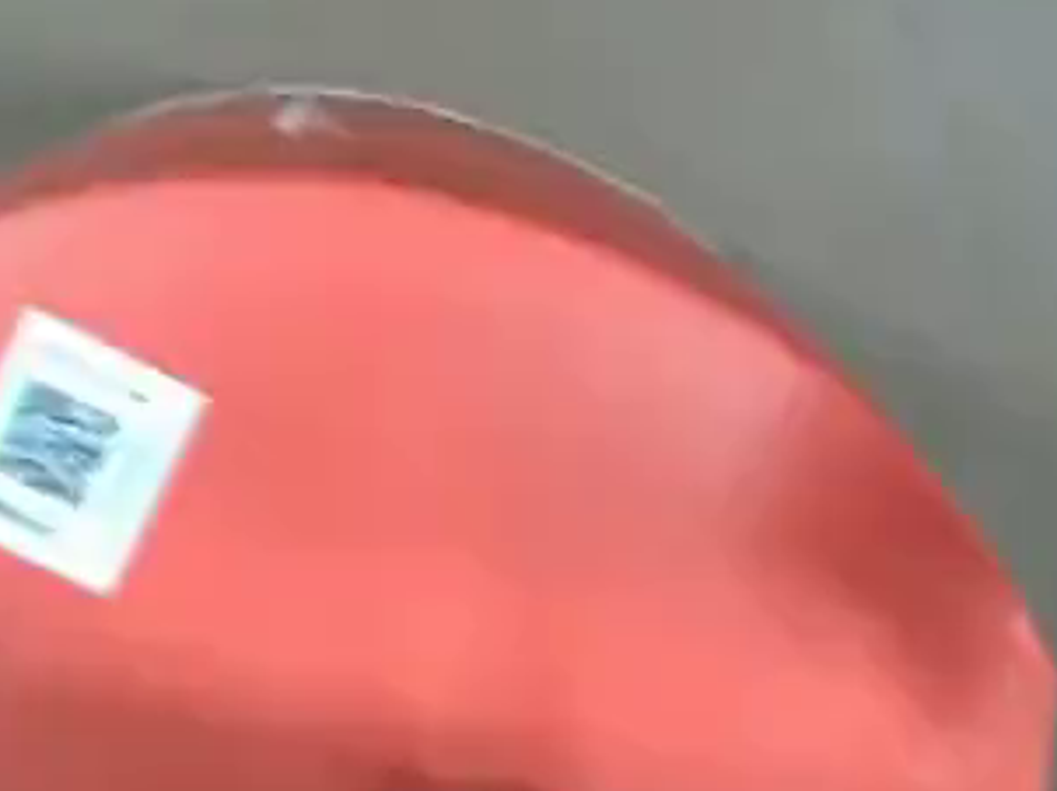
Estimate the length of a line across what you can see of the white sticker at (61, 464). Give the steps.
Real size ~ 2.5 cm
Endpoints: (18, 552), (118, 351)
Apparent size = sqrt((118 - 18)**2 + (552 - 351)**2) = 225 px
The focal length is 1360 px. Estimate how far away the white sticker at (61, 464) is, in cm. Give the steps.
Depth = focal length * real size / apparent size = 1360 * 2.5 / 225 = 15.1 cm
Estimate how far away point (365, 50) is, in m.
0.315
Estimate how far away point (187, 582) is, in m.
0.149
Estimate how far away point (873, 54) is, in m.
0.325
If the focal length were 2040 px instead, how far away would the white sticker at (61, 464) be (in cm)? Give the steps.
Depth = focal length * real size / apparent size = 2040 * 2.5 / 225 = 22.7 cm
